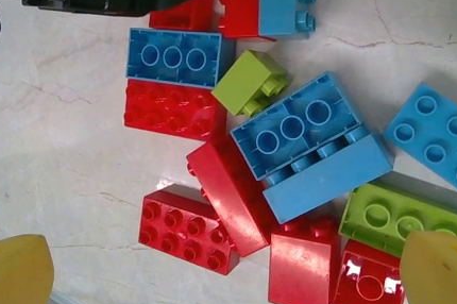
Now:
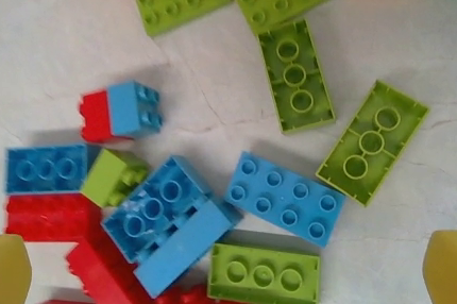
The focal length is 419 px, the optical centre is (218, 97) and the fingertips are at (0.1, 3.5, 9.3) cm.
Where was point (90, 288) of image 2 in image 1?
[209, 192]
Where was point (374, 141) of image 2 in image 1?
out of view
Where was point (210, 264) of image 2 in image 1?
[348, 200]
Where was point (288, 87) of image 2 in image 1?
out of view
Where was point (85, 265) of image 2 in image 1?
[206, 167]
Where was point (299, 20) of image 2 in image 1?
out of view
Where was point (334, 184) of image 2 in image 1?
out of view
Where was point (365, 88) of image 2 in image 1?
out of view
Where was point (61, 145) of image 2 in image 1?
[191, 32]
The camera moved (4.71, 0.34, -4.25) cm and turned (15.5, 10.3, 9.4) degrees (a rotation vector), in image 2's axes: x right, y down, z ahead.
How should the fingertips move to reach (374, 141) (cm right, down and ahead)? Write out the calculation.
Match in image 1: out of view, so can't triangulate
Depth ≈ 22.9 cm
Right of the camera = (x - centre x) * depth / focal length = (374 - 218) * 22.9 / 419 = 8.5 cm
Down from the camera = (y - centre y) * depth / focal length = (141 - 97) * 22.9 / 419 = 2.4 cm
From the fingertips = (right, down, depth) - fingertips = (8.5, 2.4, 22.9) - (0.1, 3.5, 9.3) = (8.4, -1.1, 13.6) cm
If I closed now, would that point be between the fingertips? no
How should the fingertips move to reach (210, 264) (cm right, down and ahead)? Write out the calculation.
Match in image 1: (348, 200)
Lens distortion: small
Without the rotation = (348, 200) rotated by (-15.5, -10.3, -9.4) degrees = (303, 305)
Parallax in x = 303 - 210 = 93 px
Pixels from centre = 303 - 218 = 85 px
Depth = (focal length * move right - pixels from centre * move ahead) / parallax = (419 * 4.71 - 85 * (-4.25)) / 93 = (1973.49 - (-361.25)) / 93 = 2334.74 / 93 = 25.1 cm
Right of the camera = (x - centre x) * depth / focal length = (210 - 218) * 25.1 / 419 = -0.5 cm
Down from the camera = (y - centre y) * depth / focal length = (264 - 97) * 25.1 / 419 = 10.0 cm
From the fingertips = (right, down, depth) - fingertips = (-0.5, 10.0, 25.1) - (0.1, 3.5, 9.3) = (-0.6, 6.5, 15.8) cm
If I closed now, would that point be between the fingertips? no
